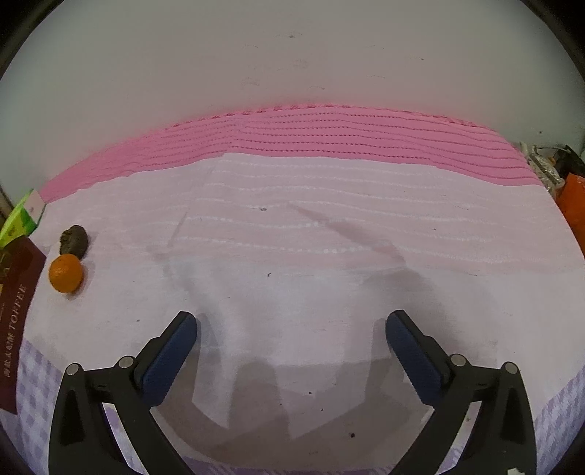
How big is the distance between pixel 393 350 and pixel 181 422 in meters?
0.12

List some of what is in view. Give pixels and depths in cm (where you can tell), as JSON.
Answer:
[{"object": "worktop", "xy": [329, 238], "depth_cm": 15.3}, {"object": "loose orange", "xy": [66, 273]}, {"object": "dark brown fruit", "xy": [74, 239]}]

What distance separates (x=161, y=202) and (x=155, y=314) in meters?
0.12

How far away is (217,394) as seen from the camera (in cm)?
9.6

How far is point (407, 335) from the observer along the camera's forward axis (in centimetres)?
8.4

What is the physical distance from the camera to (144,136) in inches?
13.14

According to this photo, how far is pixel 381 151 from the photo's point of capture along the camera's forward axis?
0.22 meters

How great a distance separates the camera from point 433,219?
161 millimetres

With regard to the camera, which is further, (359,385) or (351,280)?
(351,280)

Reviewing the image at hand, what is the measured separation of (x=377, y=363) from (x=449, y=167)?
233 mm

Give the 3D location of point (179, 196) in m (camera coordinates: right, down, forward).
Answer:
(-0.109, -0.051, 0.195)

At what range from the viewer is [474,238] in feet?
0.47

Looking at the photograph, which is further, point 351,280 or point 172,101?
point 172,101

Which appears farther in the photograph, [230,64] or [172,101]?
[172,101]

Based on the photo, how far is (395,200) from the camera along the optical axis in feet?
0.57

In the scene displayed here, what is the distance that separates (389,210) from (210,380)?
0.17m

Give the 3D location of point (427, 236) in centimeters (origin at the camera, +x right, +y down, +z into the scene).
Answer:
(10.2, -0.9, 14.9)

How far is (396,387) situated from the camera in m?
0.09
